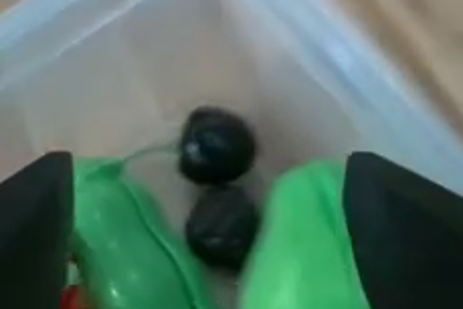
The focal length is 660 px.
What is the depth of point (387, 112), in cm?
20.9
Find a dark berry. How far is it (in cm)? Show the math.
Pixel: (219, 144)
Opposite edges: (180, 146), (255, 146)
Size in the image = 255 - 180 = 75 px
Actual size ≈ 2.3 cm
Distance = focal length × actual size / size in the image = 660 × 2.3 / 75 = 20.2 cm
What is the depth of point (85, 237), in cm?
18.2
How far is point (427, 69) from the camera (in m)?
0.22
